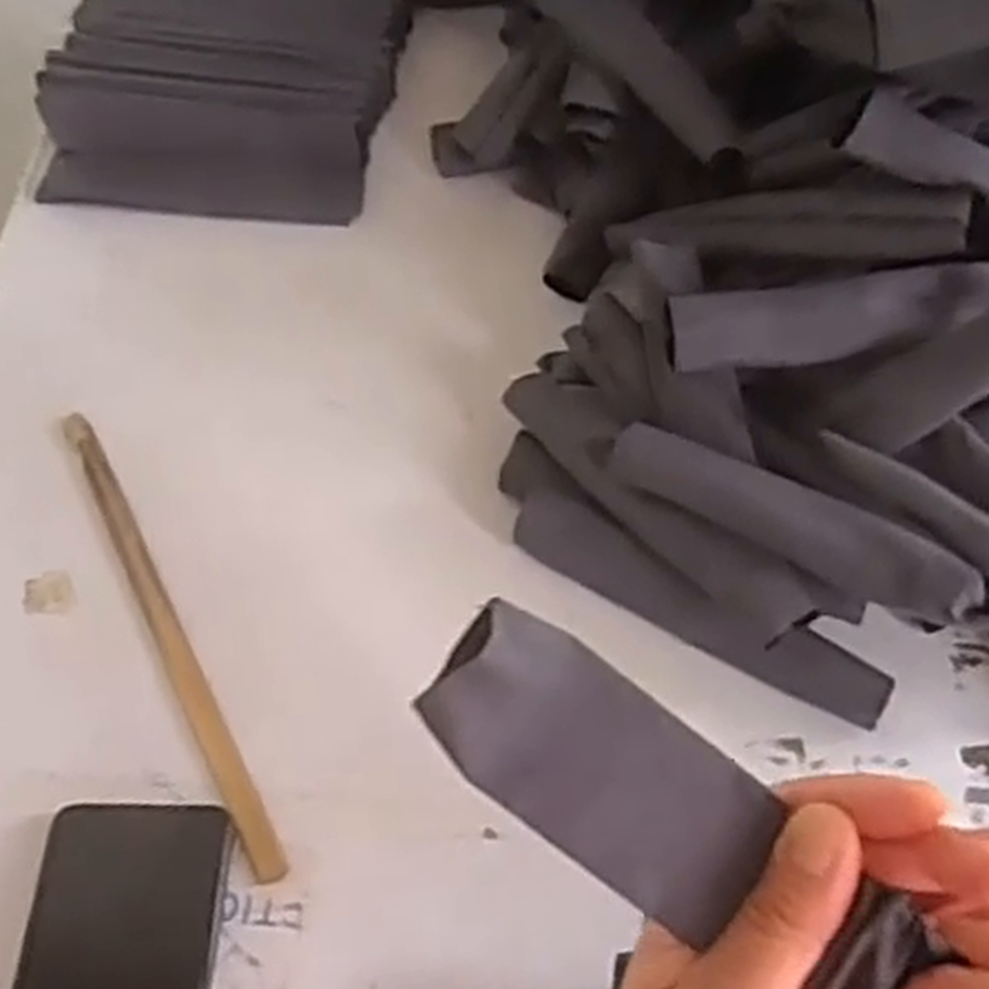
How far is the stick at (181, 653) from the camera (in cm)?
59.2
